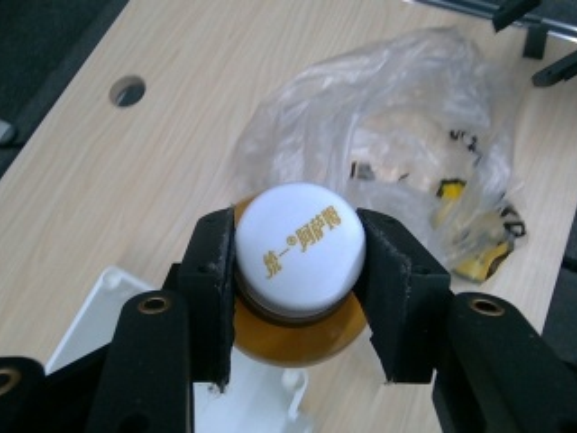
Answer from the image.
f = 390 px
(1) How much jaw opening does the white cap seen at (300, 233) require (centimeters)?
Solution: Around 2.9 cm.
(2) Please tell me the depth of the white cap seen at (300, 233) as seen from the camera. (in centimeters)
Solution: Around 9.1 cm.
